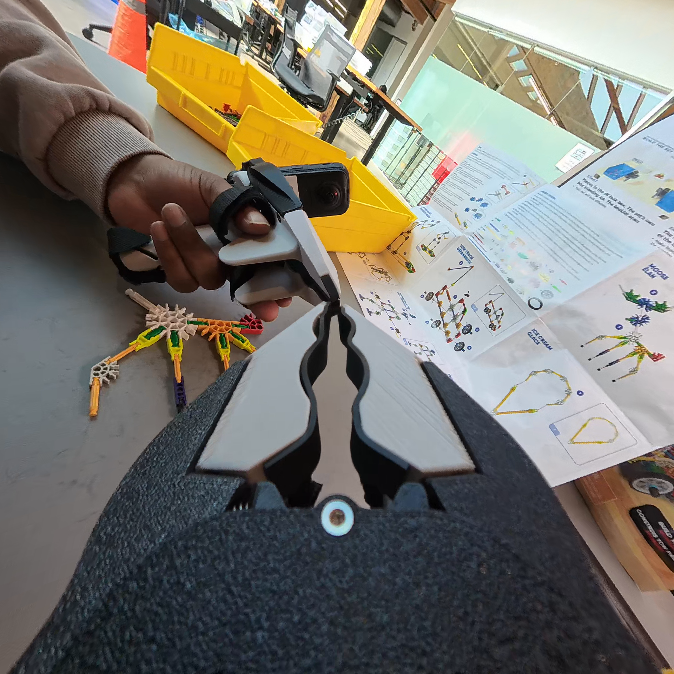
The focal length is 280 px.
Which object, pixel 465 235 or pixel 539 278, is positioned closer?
pixel 539 278

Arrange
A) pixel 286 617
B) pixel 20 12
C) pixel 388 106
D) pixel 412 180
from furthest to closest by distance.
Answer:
pixel 412 180 > pixel 388 106 > pixel 20 12 > pixel 286 617

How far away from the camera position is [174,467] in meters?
0.06

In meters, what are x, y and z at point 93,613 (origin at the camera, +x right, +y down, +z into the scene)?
(-0.037, 0.042, 0.043)

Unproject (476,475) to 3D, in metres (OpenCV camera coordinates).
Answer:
(0.031, 0.031, 0.063)

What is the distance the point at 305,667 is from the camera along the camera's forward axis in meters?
0.04

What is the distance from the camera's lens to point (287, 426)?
0.241 feet

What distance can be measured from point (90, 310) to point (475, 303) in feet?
1.57

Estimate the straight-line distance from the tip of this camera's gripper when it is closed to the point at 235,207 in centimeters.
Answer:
9.2

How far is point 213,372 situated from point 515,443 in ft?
0.71

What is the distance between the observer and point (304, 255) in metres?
0.17

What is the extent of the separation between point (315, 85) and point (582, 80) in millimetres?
3412

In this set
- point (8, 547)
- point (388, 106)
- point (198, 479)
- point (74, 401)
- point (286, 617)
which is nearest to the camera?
point (286, 617)

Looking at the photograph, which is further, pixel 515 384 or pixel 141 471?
pixel 515 384

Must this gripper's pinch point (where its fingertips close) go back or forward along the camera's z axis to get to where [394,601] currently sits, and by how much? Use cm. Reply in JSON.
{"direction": "back", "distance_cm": 11.0}

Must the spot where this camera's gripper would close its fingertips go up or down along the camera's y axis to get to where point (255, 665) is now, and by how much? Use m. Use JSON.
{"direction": "down", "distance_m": 0.057}

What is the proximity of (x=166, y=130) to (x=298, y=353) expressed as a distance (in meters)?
0.55

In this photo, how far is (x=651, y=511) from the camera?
0.35 meters

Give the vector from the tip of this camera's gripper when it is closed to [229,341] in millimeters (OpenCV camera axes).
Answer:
(-99, 18, 107)

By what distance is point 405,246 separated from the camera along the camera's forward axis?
58.1cm

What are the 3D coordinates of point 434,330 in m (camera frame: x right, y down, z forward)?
(0.173, -0.011, 0.500)

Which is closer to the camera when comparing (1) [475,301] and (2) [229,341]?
(2) [229,341]

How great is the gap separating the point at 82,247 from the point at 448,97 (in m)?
6.04

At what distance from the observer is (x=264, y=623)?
0.04 meters

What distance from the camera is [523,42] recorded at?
3.89m

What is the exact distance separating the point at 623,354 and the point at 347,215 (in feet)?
1.28

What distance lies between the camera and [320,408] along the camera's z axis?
26.8cm
